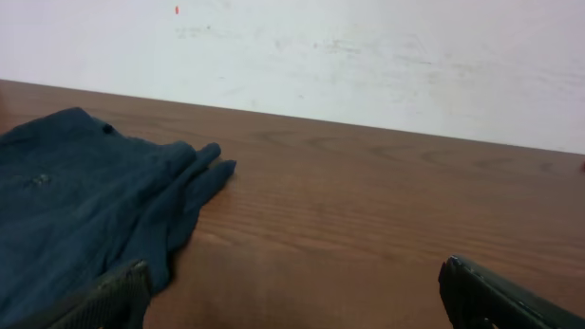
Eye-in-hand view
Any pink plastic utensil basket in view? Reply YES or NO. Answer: NO
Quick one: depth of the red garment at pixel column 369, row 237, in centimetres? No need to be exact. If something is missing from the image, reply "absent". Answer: absent
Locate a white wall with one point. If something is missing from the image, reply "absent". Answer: column 371, row 50
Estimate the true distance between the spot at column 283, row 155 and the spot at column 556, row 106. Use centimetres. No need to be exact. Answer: 54 cm
